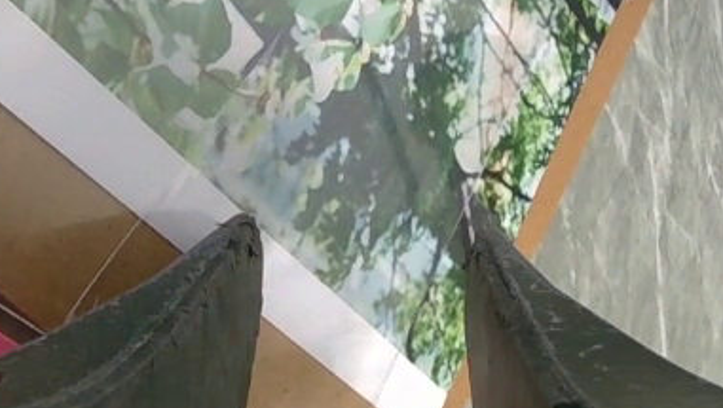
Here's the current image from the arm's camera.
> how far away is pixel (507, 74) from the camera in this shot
Maybe 22.6 centimetres.
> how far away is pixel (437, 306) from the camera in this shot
Maybe 20.7 centimetres.
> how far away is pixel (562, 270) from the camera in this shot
Maybe 26.0 centimetres.
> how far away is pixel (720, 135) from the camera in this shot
Maybe 35.5 centimetres.
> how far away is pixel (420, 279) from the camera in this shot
Maybe 20.2 centimetres.
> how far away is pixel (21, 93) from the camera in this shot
Maybe 13.0 centimetres.
